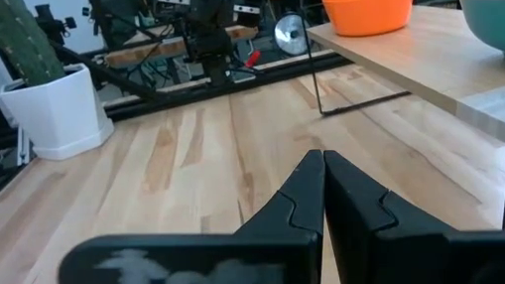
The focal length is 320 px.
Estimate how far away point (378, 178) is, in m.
0.376
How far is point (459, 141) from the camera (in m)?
0.414
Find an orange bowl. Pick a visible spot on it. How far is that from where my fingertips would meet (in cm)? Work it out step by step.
Where the fingertips would meet: at (329, 167), depth ≈ 10.9 cm
Orange bowl: at (373, 15), depth ≈ 37.9 cm
Ahead = object depth − fingertip depth = 37.9 − 10.9 = 27.0 cm
Right of the fingertips ≈ 7.9 cm
Down from the fingertips ≈ -13.3 cm
Distance = √(ahead² + right² + down²) = √(27.0² + 7.9² + (-13.3)²) = 31.1 cm
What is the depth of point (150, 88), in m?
0.705
